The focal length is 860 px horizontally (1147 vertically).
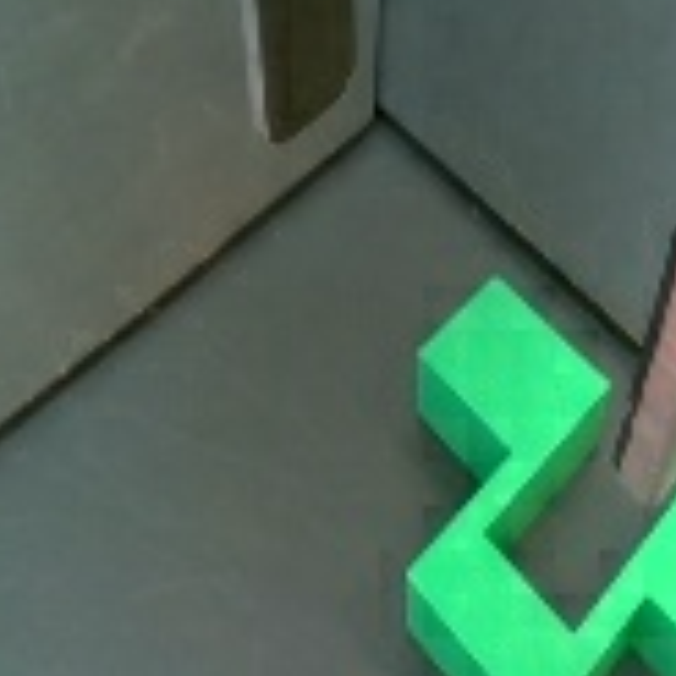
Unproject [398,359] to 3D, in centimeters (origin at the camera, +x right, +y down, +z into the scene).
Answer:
(2.7, 0.8, 37.6)

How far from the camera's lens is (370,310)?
39.0cm

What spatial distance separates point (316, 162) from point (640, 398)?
317mm

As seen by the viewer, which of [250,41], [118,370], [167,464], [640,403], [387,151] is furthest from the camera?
[387,151]

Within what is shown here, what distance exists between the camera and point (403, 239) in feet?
1.351

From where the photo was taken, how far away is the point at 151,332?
393 mm

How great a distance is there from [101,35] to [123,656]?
196 millimetres

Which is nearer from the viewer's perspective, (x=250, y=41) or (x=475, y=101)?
(x=250, y=41)

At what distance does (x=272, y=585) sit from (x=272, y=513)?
0.024 m

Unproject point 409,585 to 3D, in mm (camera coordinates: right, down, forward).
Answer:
(24, 64, 290)

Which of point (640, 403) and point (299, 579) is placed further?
point (299, 579)

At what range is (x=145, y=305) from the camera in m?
0.392

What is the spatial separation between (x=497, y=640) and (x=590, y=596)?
0.057 metres

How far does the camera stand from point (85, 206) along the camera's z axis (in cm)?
37.9

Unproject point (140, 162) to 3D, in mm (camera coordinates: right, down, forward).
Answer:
(-86, -57, 390)

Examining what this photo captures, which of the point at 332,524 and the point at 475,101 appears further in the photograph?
the point at 475,101

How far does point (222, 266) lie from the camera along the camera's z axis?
410 mm

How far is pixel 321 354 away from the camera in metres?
0.380

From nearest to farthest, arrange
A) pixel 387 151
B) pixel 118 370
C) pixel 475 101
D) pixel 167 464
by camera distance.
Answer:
pixel 167 464 → pixel 118 370 → pixel 475 101 → pixel 387 151

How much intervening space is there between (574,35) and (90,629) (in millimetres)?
276

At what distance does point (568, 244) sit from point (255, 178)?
148 millimetres

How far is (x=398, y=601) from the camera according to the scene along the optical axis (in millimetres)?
318

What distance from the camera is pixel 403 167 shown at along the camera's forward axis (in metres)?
0.437
